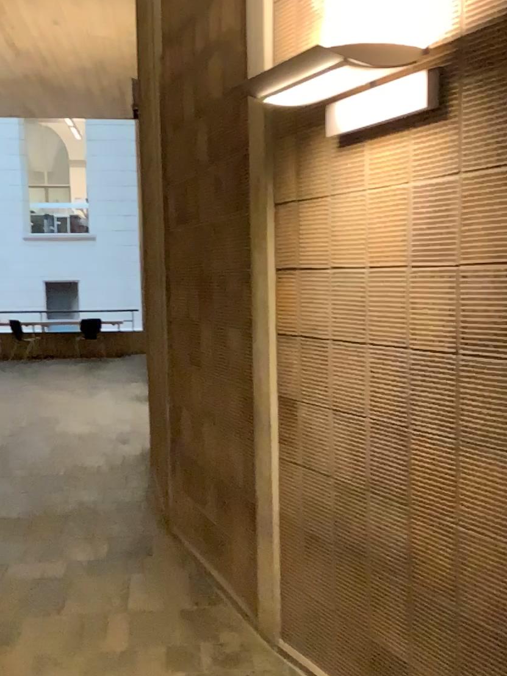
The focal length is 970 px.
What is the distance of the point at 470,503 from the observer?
2737 millimetres

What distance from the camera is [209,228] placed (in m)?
4.62

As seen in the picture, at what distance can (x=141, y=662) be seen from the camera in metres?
3.83

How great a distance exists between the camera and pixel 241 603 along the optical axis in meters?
4.47

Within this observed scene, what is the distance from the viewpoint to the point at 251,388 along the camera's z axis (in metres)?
4.23

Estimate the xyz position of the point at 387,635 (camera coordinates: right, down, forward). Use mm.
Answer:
(445, 985, 3174)

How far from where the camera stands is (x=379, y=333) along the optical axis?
10.3ft

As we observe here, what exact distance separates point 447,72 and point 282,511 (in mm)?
1915

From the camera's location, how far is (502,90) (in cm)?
254

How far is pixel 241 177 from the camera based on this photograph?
4.19 metres

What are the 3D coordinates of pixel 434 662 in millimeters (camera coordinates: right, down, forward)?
(552, 995, 2927)

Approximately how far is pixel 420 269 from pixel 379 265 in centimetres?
24

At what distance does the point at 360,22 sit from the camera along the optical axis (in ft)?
10.4

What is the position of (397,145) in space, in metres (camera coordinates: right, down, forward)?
(0.44, -0.59, 3.00)
